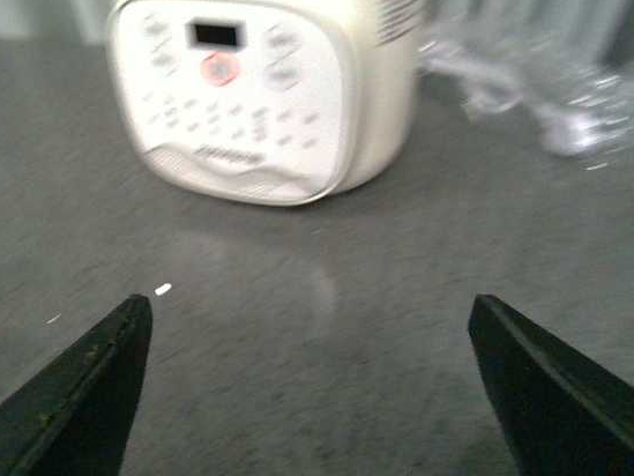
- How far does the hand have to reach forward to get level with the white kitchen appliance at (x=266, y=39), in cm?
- 16 cm
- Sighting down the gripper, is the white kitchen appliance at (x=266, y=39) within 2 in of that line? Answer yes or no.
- yes
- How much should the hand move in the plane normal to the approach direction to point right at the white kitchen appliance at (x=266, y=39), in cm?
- 1 cm left; 3 cm up
